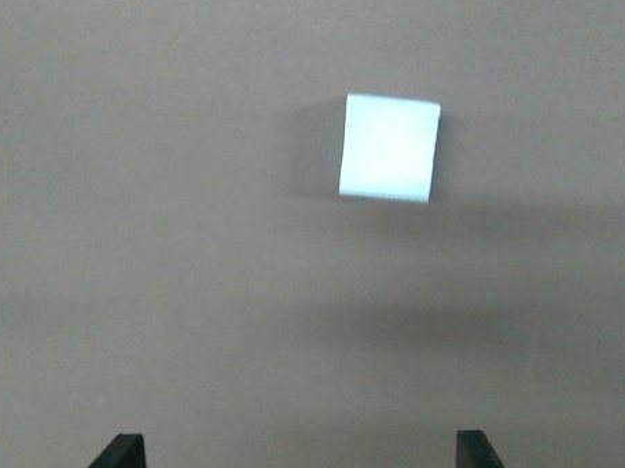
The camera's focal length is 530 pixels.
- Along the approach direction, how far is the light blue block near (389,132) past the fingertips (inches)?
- 7.1 inches
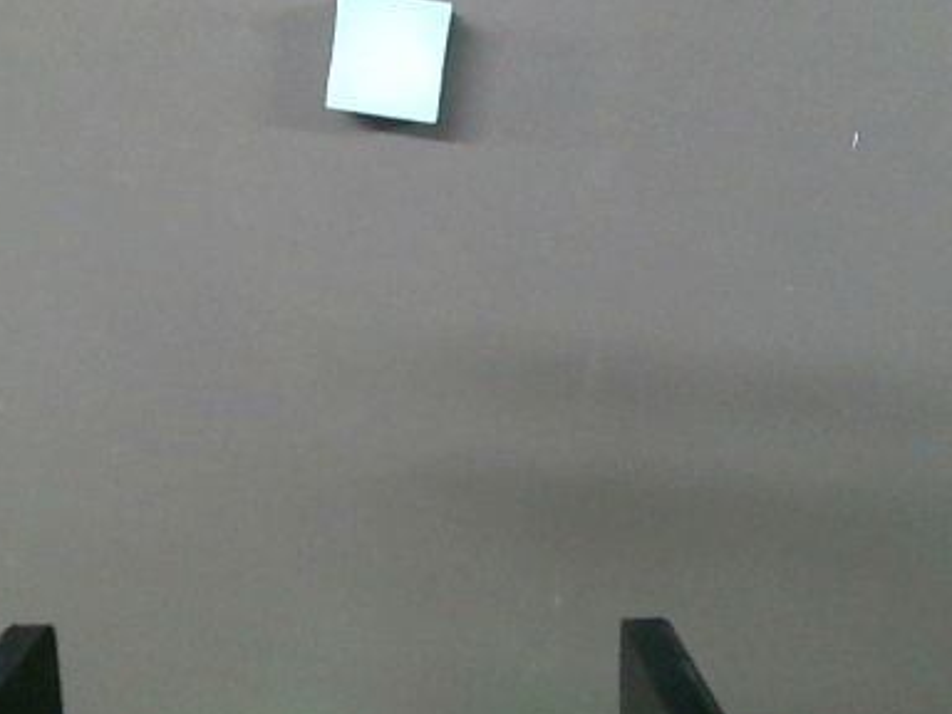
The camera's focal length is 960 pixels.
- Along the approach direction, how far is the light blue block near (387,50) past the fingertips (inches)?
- 13.6 inches
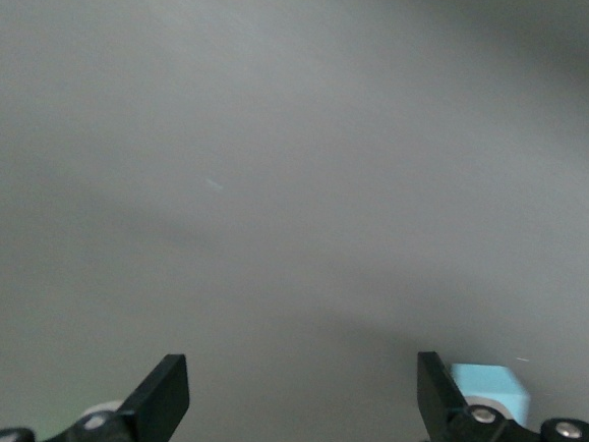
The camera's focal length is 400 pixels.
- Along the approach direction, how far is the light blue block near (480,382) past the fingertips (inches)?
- 10.5 inches
